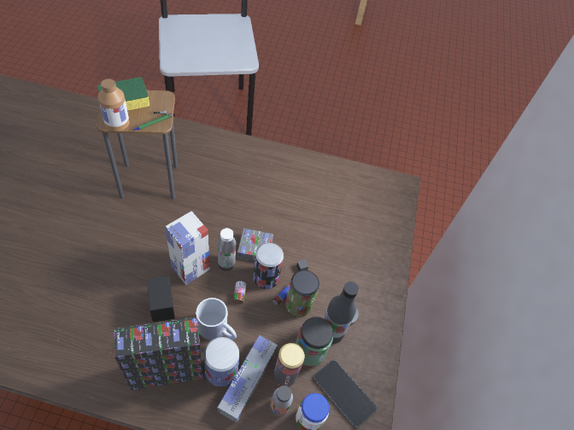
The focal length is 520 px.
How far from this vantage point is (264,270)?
120.9 cm

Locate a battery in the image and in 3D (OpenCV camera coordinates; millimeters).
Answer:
(239,293), at (-115, 189, 1245)

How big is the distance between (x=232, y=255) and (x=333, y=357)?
33.9cm

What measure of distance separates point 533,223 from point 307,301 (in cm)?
50.4

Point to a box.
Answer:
(251, 243)

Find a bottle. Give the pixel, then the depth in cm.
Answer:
(226, 250), 122.4 cm

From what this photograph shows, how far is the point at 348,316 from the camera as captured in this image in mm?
1107

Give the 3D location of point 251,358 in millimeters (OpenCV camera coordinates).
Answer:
(-79, 320, 1146)

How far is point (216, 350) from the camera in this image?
107.2 centimetres

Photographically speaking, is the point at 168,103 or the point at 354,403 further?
the point at 168,103

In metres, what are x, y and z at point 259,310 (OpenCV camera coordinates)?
(-0.068, 0.234, 1.252)

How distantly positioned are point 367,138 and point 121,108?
181.9 centimetres

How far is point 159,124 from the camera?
1199 mm

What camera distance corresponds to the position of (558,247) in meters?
0.946

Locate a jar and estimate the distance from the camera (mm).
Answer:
(312, 412), 1036 mm

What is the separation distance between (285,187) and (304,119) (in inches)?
54.56

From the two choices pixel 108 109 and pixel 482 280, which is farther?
pixel 482 280

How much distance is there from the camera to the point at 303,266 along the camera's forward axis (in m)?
1.311

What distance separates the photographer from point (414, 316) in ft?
6.133

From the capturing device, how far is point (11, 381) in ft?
3.592
